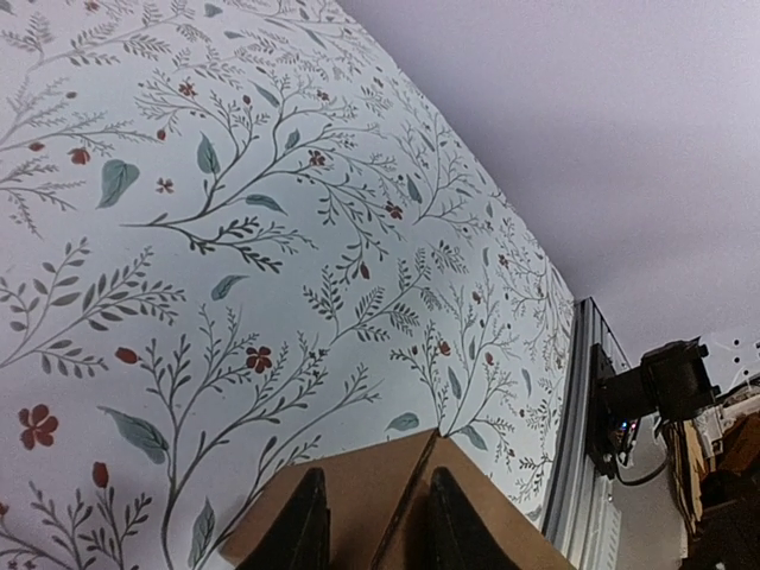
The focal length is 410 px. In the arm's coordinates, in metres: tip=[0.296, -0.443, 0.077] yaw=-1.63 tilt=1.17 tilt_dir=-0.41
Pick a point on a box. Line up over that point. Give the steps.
Box: pixel (378, 483)
Where the gripper would land: (362, 489)
Gap right in the image ≈ 0.007 m
Gap up in the image ≈ 0.002 m
Image right, in the arm's axes = (cos(yaw), sin(yaw)) = (cos(-1.63), sin(-1.63)) = (-0.059, -0.998)
Image up, in the arm's axes = (-sin(yaw), cos(yaw)) = (0.998, -0.059)
Move = gap right × image right + gap up × image up = 0.007 × (-0.059, -0.998) + 0.002 × (0.998, -0.059) = (0.002, -0.007) m
Target = tip + move = (0.296, -0.443) + (0.002, -0.007) = (0.298, -0.450) m
Distance to move = √(0.002² + (-0.007)²) = 0.007 m
Lined up before moving (within 0.02 m)? 0.007 < 0.02, so yes
